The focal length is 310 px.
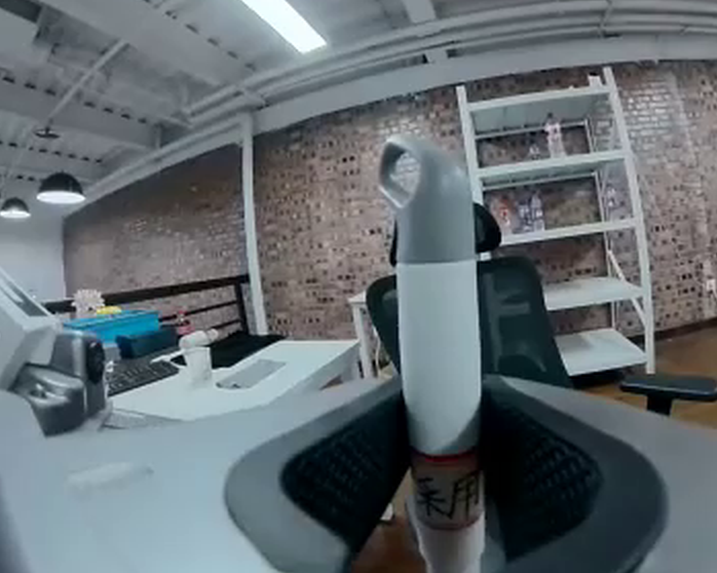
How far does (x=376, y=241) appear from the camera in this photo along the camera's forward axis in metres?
2.568

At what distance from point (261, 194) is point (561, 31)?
3.010m

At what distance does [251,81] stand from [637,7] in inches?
121.19

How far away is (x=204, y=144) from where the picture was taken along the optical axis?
3257 millimetres

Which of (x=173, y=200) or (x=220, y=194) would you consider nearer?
(x=220, y=194)

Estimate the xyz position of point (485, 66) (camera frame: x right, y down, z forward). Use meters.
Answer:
(0.938, -1.766, 1.945)

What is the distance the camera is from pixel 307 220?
2.839m

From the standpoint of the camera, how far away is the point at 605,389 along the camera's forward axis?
4.795 ft

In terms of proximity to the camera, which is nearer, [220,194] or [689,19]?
[689,19]

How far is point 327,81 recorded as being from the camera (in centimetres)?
250.7

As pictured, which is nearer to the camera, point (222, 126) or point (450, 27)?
point (450, 27)

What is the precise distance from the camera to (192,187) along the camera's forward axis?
3477 millimetres

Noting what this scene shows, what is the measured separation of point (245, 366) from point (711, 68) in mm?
3808

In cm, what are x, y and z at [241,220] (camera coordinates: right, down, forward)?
(-120.5, -62.9, 318.5)

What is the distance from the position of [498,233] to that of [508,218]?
0.968 m

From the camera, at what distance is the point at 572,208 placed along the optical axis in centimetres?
185.9

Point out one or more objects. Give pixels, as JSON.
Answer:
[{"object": "white-grey handle", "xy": [430, 304]}]

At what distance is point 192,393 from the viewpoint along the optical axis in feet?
2.659
